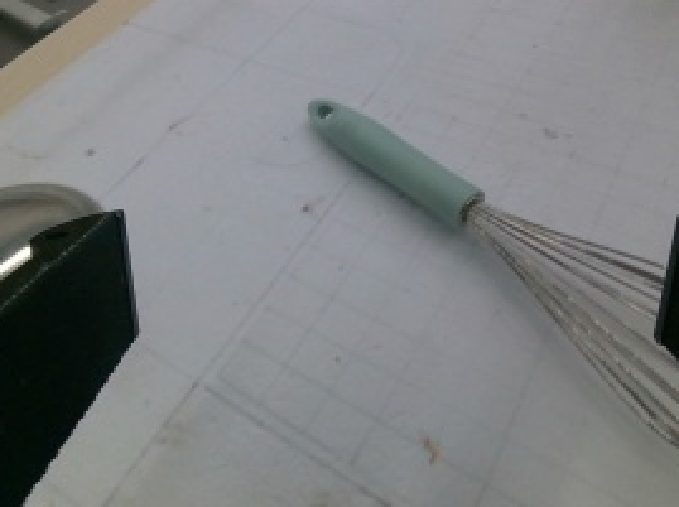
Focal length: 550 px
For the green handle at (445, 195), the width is 0.021m.
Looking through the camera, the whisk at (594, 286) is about 0.252m away.
